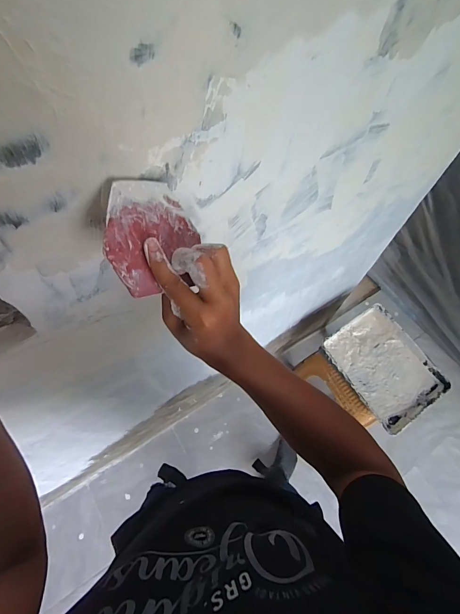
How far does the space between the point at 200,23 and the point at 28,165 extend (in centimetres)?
16.2

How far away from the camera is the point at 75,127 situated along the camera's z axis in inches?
9.42

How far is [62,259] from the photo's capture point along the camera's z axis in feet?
1.099

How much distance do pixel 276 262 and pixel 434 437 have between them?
128.0 cm

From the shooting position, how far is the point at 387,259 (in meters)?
1.489

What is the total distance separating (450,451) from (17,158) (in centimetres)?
175.5

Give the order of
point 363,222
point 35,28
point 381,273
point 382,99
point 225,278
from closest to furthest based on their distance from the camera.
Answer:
point 35,28, point 225,278, point 382,99, point 363,222, point 381,273

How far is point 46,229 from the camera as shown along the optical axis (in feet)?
0.968

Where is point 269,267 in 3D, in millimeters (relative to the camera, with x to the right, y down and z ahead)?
(79, -78, 644)

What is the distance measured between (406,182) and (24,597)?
0.868m

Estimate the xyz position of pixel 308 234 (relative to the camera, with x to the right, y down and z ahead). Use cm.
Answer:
(15.0, -13.8, 61.7)

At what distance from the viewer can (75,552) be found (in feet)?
4.128

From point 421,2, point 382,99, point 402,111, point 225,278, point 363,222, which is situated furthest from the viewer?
point 363,222

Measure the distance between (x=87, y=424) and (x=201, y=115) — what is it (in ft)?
2.403

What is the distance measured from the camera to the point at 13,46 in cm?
18.6

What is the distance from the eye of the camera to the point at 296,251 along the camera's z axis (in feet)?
2.151

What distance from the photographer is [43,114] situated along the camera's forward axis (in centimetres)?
22.2

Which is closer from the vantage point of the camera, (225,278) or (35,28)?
(35,28)

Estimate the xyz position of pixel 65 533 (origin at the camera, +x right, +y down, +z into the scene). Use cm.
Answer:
(-63.9, 87.8, 127.7)

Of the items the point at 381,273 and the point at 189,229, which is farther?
the point at 381,273

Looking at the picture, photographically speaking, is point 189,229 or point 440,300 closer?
point 189,229

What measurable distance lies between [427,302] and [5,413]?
150.3 centimetres

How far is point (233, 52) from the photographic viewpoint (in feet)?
0.861
